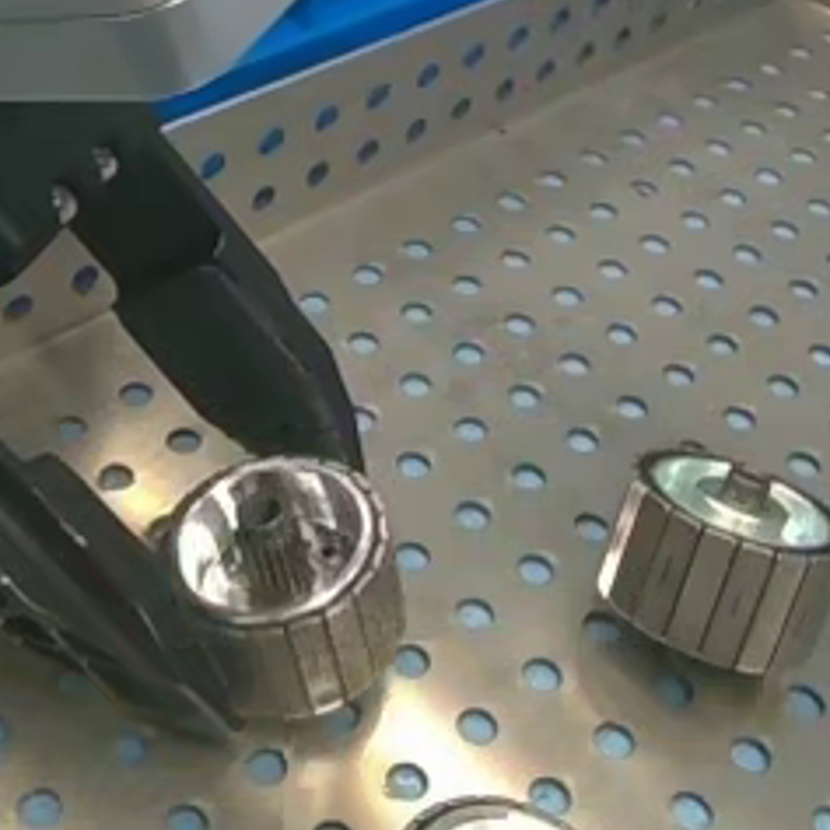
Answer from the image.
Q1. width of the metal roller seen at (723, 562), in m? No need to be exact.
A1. approx. 0.03m

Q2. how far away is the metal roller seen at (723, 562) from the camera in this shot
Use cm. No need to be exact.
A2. approx. 21cm

